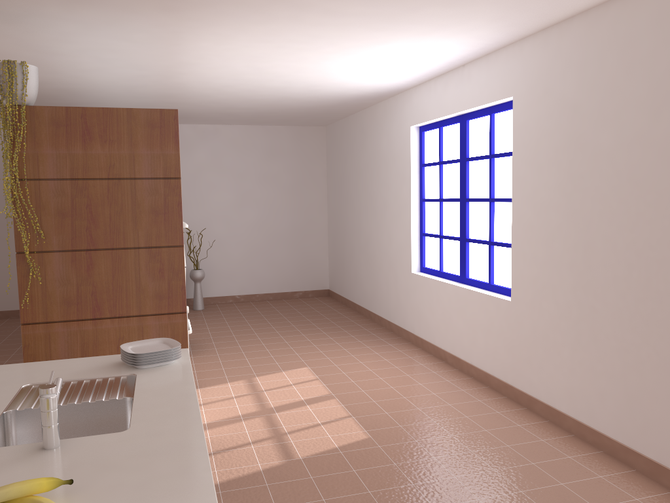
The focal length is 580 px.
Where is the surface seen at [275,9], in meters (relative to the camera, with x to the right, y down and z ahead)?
(-0.32, -1.32, 3.17)

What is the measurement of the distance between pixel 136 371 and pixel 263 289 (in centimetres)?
611

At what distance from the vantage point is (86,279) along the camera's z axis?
10.9 feet

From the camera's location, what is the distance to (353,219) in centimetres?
744

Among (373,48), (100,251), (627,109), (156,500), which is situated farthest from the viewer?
(373,48)

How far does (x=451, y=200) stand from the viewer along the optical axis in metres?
5.12

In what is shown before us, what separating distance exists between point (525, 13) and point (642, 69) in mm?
745

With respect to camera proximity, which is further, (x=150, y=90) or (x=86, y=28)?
(x=150, y=90)

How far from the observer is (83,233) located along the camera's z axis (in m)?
3.29

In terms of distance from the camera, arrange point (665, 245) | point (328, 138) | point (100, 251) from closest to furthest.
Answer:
point (665, 245)
point (100, 251)
point (328, 138)

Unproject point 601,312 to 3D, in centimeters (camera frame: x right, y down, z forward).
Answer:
(151, 35, 329)

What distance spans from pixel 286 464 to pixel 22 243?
1.90m

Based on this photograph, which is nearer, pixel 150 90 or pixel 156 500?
pixel 156 500

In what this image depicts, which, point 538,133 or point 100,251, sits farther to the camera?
point 538,133

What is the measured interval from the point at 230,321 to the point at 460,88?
12.8 ft

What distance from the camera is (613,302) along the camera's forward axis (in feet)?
10.5

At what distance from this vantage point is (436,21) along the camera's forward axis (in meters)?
3.45

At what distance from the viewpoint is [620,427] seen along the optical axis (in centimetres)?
319

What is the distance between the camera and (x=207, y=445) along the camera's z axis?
350 cm

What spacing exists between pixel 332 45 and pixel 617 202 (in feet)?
6.81

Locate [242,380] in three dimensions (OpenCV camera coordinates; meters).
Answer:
(-0.75, 1.05, 4.72)

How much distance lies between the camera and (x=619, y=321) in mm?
3165

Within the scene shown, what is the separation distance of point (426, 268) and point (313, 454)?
274 cm
